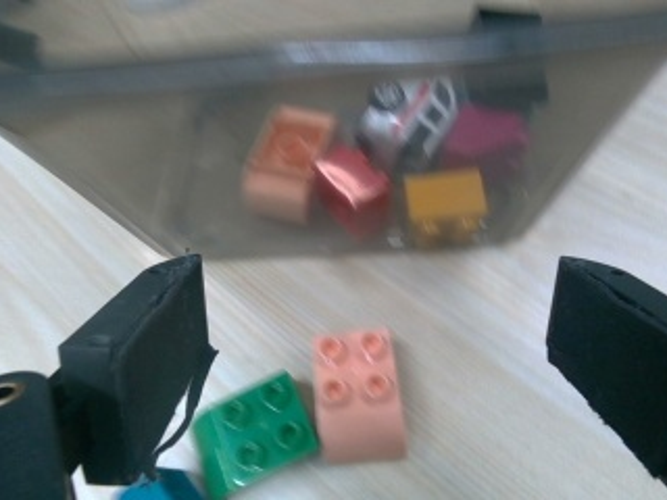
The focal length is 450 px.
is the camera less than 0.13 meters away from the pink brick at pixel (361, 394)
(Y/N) N
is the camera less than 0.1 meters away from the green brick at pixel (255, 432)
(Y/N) N
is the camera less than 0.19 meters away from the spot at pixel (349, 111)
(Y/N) Y
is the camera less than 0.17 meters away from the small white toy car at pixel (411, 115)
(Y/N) Y
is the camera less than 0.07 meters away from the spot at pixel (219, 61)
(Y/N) N
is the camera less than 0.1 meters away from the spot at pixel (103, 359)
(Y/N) Y
